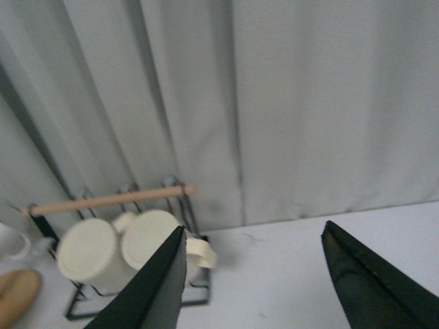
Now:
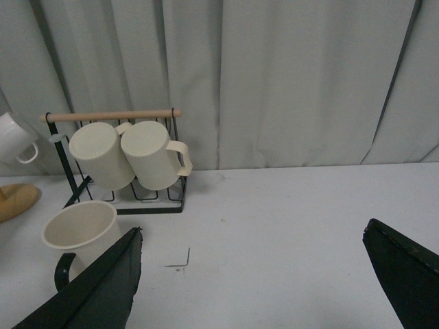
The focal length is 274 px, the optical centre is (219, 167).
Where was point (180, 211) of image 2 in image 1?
[207, 302]
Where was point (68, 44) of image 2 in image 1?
[44, 115]
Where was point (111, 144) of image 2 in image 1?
[109, 253]
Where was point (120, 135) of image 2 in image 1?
[120, 235]
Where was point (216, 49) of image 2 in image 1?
[230, 99]
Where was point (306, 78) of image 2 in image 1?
[351, 119]
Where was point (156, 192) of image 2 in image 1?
hidden
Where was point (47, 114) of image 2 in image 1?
[31, 206]
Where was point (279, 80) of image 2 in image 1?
[316, 126]
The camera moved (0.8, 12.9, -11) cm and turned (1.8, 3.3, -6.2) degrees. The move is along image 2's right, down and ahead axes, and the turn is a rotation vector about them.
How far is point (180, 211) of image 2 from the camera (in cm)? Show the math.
In image 1: (207, 302)
Lens distortion: small
With the camera's turn undone = (207, 302) rotated by (-1.8, -3.3, 6.2) degrees = (176, 311)
Shift in y = 311 - 211 = 100 px
Pixels from centre = 311 - 167 = 144 px
Depth = (focal length * move down - pixels from centre * move ahead) / shift = (274 * 12.9 - 144 * (-11)) / 100 = (3534.6 - (-1584)) / 100 = 5118.6 / 100 = 51.2 cm
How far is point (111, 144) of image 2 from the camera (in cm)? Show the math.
In image 1: (109, 253)
Lens distortion: small
With the camera's turn undone = (109, 253) rotated by (-1.8, -3.3, 6.2) degrees = (79, 251)
Shift in y = 251 - 144 = 107 px
Pixels from centre = 251 - 167 = 84 px
Depth = (focal length * move down - pixels from centre * move ahead) / shift = (274 * 12.9 - 84 * (-11)) / 107 = (3534.6 - (-924)) / 107 = 4458.6 / 107 = 41.7 cm
